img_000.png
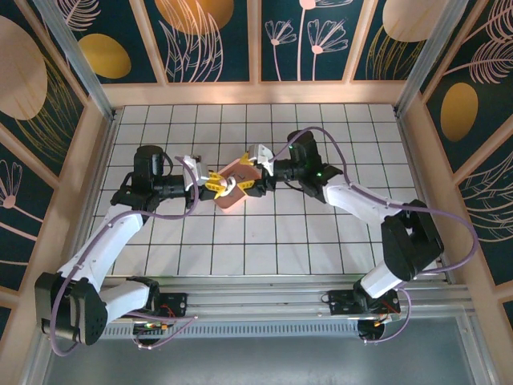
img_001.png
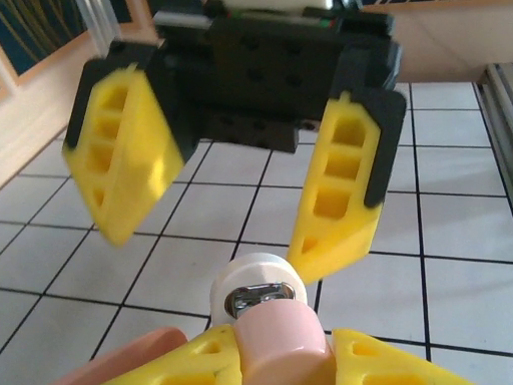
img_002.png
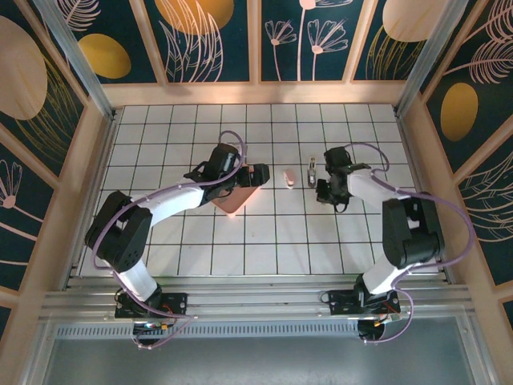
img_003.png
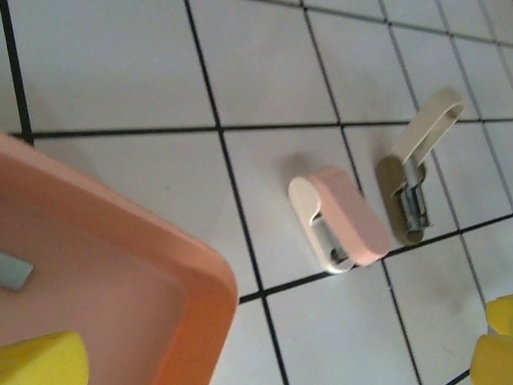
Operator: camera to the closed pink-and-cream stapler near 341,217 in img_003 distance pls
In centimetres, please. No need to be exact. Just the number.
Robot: 22
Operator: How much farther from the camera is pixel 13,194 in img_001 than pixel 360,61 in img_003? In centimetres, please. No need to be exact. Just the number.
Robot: 27
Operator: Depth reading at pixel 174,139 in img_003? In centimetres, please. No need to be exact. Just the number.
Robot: 22
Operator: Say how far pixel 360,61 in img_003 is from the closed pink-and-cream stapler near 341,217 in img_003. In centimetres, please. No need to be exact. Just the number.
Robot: 17
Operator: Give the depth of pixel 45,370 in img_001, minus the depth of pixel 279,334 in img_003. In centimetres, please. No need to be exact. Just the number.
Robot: 15
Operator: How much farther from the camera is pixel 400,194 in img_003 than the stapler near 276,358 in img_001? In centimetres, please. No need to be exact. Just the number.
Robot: 21
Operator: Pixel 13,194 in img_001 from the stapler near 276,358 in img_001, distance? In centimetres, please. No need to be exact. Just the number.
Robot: 64
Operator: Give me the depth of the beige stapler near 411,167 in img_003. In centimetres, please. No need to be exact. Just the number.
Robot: 28
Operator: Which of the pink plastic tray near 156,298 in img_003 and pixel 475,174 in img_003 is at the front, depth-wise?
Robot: pink plastic tray near 156,298 in img_003
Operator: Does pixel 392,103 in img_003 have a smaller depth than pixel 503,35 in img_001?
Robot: Yes
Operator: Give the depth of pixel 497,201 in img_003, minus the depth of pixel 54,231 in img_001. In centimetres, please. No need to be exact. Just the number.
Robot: -15
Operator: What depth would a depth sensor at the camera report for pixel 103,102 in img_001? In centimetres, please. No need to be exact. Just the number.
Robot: 15
